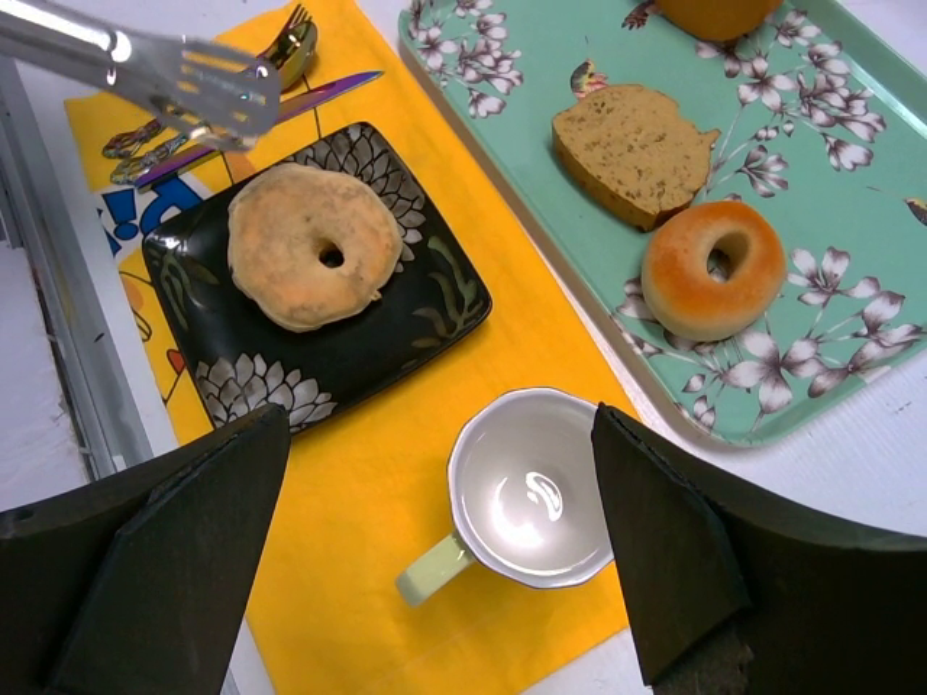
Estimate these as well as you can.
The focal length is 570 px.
Distance between end-effector fingertips and the plate at pixel (420, 312)? 0.237 m
Left or right of the claw is the pale green cup at pixel (529, 485)? Right
How far forward must the end effector still travel before its fingertips draw level with the pale green cup at pixel (529, 485)? 0.071 m
